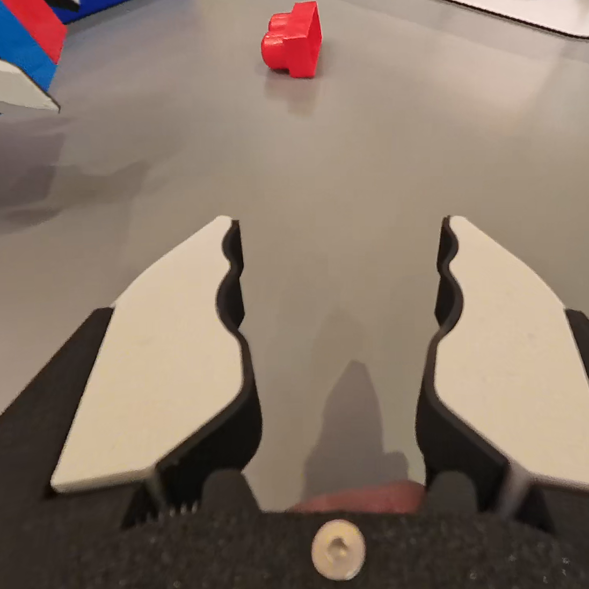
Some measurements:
Operator: Give the depth of the spot at (89, 382) relative to the camera. In meters, please. Round it. Leave out the unit.
Robot: 0.08
Operator: Between the spot at (396, 114) and the spot at (74, 377), how far is it, in meters? Round it. Leave out the unit.
Robot: 0.28
Operator: Which is at a greater distance from the camera, the spot at (532, 342) or the spot at (380, 292)?
Robot: spot at (380, 292)
Operator: Answer this for the image: the spot at (160, 363) closer to the camera than the spot at (144, 71)?
Robot: Yep
Operator: Could you tell me how far apart the spot at (144, 71) and the spot at (380, 292) really are, in meters? Round it. Leave out the unit.
Robot: 0.27
Operator: Depth of the spot at (396, 114) from the viewer, in meters? Round it. Leave out the unit.
Robot: 0.29
Operator: What's the z-distance of the spot at (74, 377) from the camera, in meters? Round it. Leave out the unit.
Robot: 0.08
